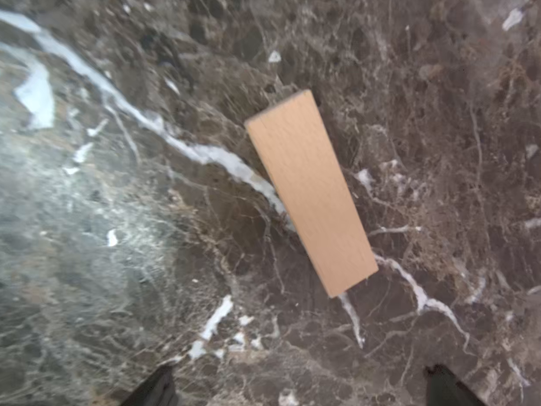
the plank aperture needed = 0.03 metres
length estimate for the plank = 0.09 metres
distance from camera to the plank = 0.12 metres
